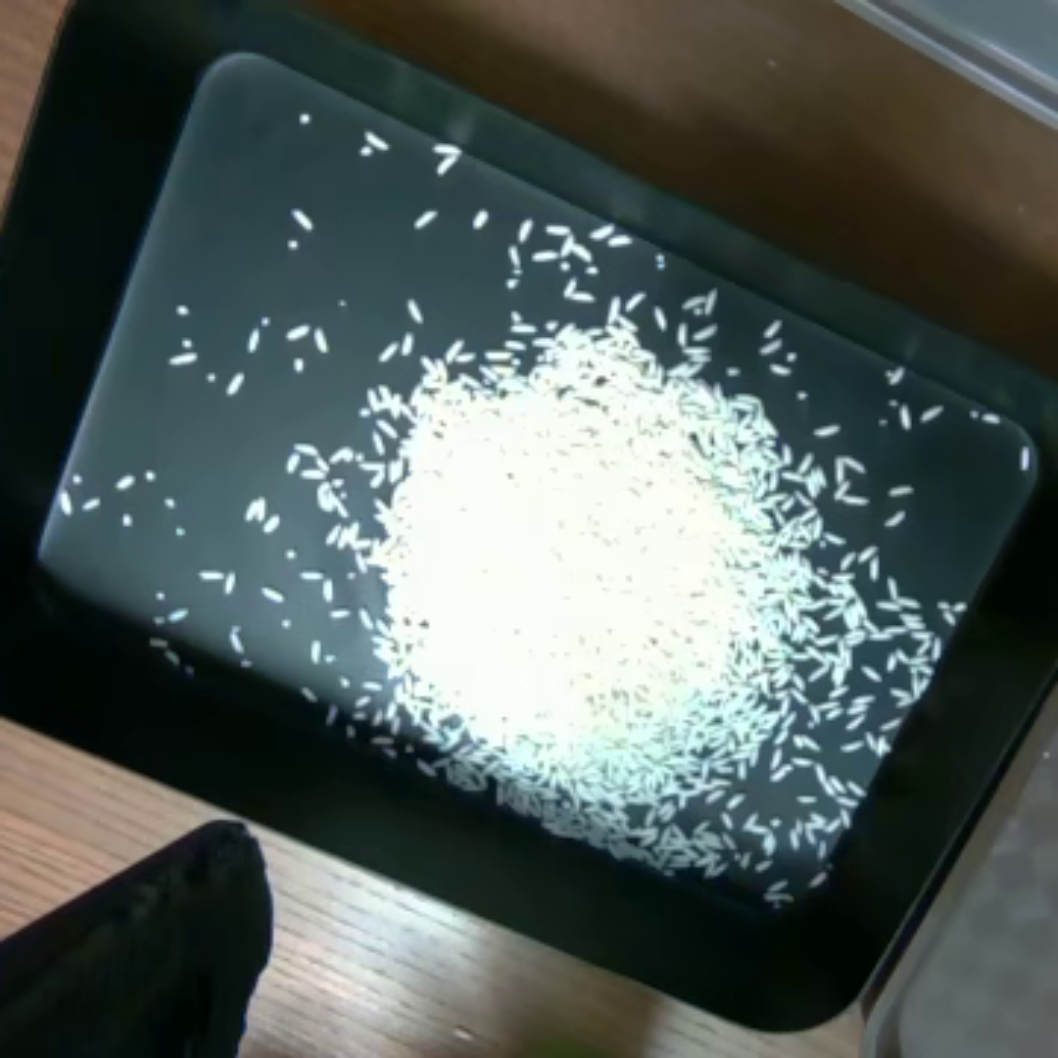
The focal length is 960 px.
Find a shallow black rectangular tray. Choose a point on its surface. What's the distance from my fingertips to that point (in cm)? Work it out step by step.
Where the fingertips would meet: pixel (662, 869), depth ≈ 9.5 cm
Shallow black rectangular tray: pixel (771, 968), depth ≈ 27.8 cm
Forward = object depth - fingertip depth = 27.8 - 9.5 = 18.3 cm
Right of the fingertips ≈ 3.0 cm
Down from the fingertips ≈ 9.4 cm
Straight-line distance = √(forward² + right² + down²) = √(18.3² + 3.0² + 9.4²) = 20.8 cm
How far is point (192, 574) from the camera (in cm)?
27.0
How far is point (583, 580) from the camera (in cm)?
26.9
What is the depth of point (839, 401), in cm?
25.9
